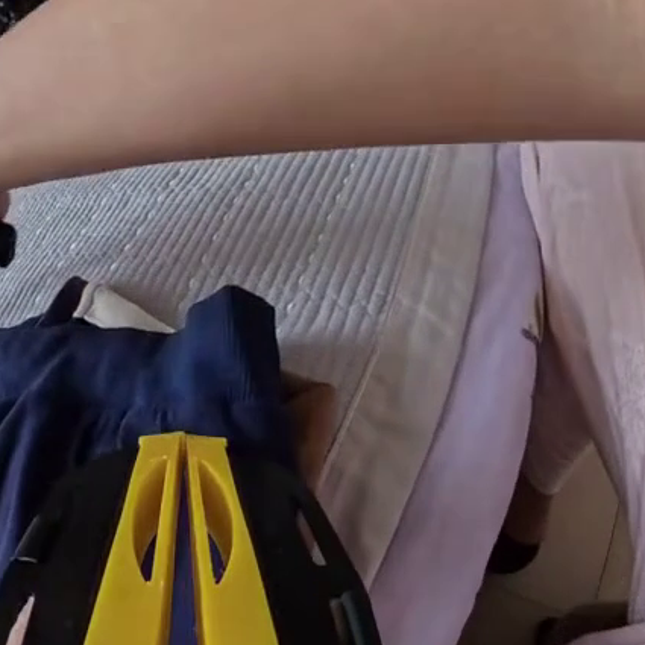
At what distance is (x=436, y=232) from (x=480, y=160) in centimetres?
9.1

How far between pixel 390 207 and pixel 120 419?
0.219m

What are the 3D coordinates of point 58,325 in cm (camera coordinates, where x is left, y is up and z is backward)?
(16.7, 0.4, -24.0)

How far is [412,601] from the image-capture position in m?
0.175

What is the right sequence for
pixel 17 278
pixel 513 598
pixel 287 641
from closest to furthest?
1. pixel 287 641
2. pixel 17 278
3. pixel 513 598

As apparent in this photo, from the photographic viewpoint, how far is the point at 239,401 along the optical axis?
174 mm

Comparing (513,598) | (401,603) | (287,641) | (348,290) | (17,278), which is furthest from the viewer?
(513,598)

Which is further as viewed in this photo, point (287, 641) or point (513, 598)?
point (513, 598)

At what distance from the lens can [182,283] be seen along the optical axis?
27.6 centimetres

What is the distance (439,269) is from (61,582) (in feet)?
0.832

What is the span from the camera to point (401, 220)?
28.8 cm

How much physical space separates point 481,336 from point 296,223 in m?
0.138

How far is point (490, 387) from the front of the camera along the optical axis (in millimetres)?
232

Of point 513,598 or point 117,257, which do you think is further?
point 513,598

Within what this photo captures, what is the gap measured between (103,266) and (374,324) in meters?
0.206

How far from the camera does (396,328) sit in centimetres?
24.6

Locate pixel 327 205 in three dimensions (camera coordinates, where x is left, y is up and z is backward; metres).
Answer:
(-0.005, 0.081, -0.299)

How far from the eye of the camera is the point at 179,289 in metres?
0.274

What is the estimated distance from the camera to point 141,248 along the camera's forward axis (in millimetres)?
300

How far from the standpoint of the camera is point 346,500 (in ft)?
0.646

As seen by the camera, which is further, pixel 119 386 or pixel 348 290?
pixel 348 290

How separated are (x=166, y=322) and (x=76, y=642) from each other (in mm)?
227

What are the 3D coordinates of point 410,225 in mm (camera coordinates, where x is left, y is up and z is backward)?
(-59, 64, -286)
